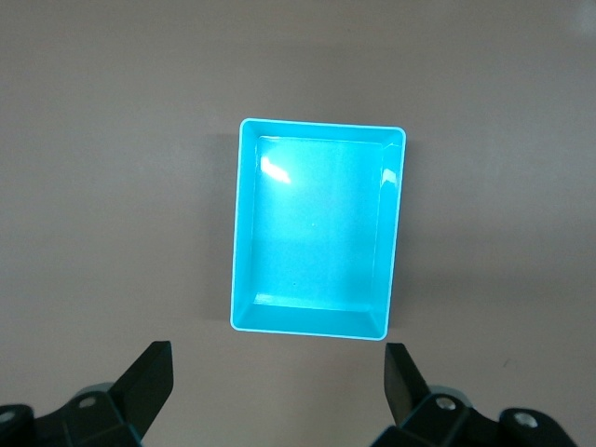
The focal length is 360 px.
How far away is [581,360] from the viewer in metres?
0.653

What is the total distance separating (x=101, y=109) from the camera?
24.39 inches

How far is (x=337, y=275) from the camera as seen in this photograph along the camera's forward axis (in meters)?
0.643

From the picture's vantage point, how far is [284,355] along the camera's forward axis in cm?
66.1

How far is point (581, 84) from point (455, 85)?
21.0 cm

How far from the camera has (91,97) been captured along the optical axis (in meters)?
0.618

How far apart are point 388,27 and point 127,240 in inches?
22.94

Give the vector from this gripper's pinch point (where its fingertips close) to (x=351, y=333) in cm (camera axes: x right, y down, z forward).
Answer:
(8.9, 10.3, 39.7)

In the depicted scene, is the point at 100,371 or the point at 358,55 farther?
the point at 100,371

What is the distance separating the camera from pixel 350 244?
63.7cm

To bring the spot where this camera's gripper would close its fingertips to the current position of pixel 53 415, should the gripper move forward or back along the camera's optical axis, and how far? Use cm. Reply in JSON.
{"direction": "back", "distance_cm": 5.6}

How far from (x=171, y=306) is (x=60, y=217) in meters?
0.255

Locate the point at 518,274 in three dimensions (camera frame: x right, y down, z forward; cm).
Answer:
(38.7, 8.3, 63.8)

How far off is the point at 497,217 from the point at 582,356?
30.4 centimetres

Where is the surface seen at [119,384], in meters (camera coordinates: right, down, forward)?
(-0.059, 0.051, 0.117)

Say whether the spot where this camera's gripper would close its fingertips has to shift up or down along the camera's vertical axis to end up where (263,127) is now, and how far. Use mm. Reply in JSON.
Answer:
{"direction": "up", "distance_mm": 215}

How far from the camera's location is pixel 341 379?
0.664 metres

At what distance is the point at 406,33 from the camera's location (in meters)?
0.599

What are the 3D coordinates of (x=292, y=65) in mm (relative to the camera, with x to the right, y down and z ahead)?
(-14, -273, 607)

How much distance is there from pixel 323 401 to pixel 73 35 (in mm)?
781

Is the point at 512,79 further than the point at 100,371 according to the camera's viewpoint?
No

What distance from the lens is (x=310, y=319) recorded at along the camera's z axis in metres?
0.603

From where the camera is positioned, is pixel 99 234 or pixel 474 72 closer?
pixel 474 72

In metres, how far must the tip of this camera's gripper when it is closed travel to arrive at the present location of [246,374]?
0.552
